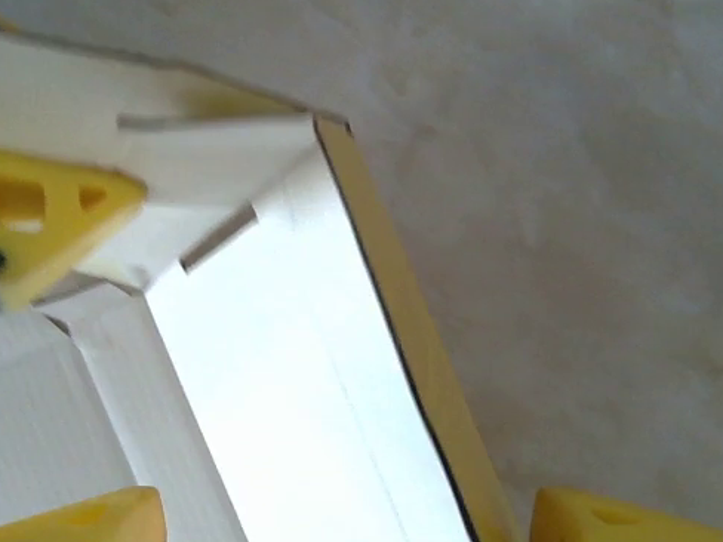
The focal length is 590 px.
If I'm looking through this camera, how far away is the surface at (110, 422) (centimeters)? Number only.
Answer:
20.4
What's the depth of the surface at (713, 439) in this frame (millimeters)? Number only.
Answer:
208
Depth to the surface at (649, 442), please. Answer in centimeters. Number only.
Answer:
20.7
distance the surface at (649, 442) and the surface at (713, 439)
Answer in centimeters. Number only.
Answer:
2.3
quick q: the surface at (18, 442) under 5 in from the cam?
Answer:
no
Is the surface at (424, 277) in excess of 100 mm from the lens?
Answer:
yes
